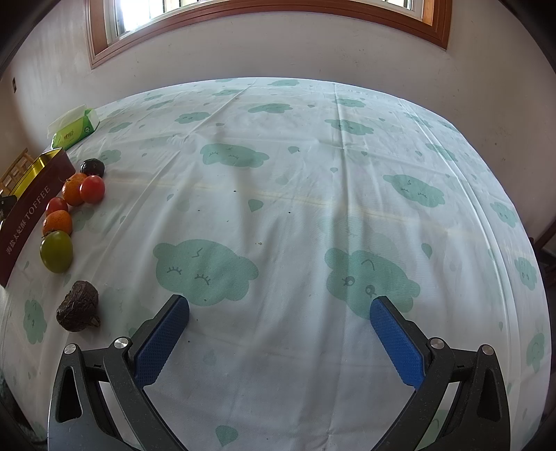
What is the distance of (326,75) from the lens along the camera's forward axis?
54.7 centimetres

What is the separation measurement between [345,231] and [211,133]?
199 mm

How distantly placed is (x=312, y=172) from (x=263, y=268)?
10.2cm

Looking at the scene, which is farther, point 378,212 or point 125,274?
point 378,212

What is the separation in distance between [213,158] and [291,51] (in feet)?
1.999

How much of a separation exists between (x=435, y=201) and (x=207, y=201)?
211 mm

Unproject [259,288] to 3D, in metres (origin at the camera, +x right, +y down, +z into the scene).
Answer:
(-0.011, 0.030, 0.120)

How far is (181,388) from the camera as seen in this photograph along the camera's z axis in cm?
8.3

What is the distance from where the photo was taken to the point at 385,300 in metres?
0.100

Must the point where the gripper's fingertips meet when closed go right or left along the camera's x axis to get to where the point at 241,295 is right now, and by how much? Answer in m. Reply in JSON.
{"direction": "left", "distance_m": 0.023}

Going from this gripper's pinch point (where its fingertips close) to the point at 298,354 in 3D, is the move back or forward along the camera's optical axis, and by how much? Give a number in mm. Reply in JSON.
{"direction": "back", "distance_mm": 32}

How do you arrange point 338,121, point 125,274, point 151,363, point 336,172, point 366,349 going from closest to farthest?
point 151,363 → point 366,349 → point 125,274 → point 336,172 → point 338,121

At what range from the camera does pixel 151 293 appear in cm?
11.4

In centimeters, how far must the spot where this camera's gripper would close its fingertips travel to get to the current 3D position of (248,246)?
3.7

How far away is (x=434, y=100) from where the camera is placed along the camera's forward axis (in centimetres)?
48.4

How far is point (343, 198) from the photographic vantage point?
0.164 m

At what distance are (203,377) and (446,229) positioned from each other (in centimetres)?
21.2

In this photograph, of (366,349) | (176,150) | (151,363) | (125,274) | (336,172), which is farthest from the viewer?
(176,150)

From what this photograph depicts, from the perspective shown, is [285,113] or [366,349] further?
[285,113]

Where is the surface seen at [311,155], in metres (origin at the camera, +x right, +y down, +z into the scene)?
(0.032, -0.078, 0.200)

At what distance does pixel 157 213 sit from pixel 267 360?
0.449 feet

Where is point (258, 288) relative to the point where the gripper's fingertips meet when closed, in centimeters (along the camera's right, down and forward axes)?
(-1.3, -0.6, -0.9)

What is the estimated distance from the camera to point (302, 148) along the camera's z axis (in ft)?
0.682

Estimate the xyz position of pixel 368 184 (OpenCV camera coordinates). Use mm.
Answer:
(80, -45, 176)

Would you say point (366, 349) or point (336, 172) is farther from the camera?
point (336, 172)

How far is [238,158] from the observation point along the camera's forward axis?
0.643 ft

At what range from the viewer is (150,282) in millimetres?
119
